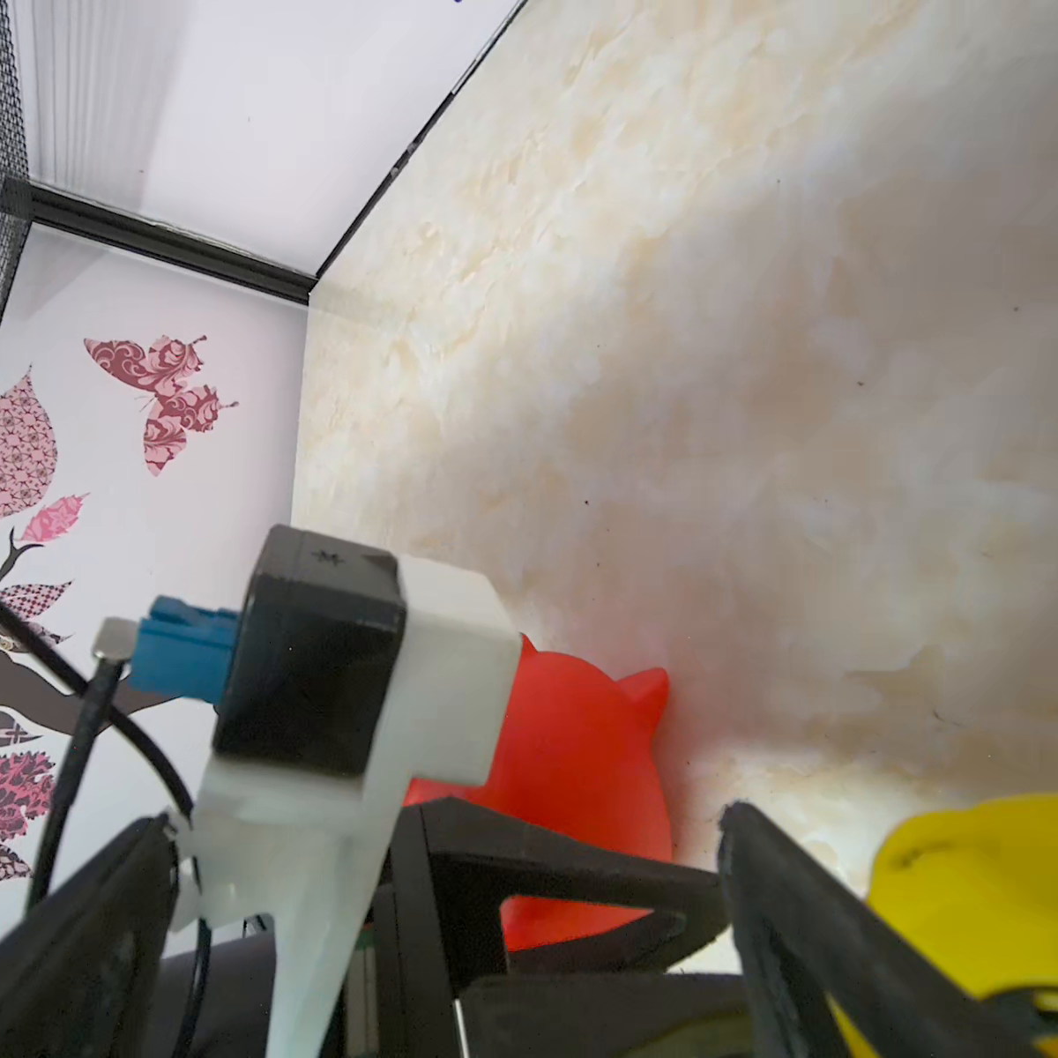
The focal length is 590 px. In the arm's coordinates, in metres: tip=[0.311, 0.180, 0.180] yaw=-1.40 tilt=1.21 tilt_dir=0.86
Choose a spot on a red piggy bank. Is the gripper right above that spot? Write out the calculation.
Red piggy bank: at (574, 780)
Where the gripper would land: (936, 802)
Gap right in the picture ~ -0.078 m
Gap up in the picture ~ 0.003 m
Picture right, in the arm's axes = (cos(yaw), sin(yaw)) = (cos(-1.40), sin(-1.40)) = (0.170, -0.985)
Picture up, in the arm's axes = (-sin(yaw), cos(yaw)) = (0.985, 0.170)
Move = gap right * picture right + gap up * picture up = -0.078 * (0.170, -0.985) + 0.003 * (0.985, 0.170) = (-0.010, 0.077) m
New position = tip + move = (0.311, 0.180) + (-0.010, 0.077) = (0.301, 0.257) m
Distance to move = sqrt((-0.010)**2 + 0.077**2) = 0.078 m
Lined up (within 0.02 m)? 0.078 >= 0.02, so no
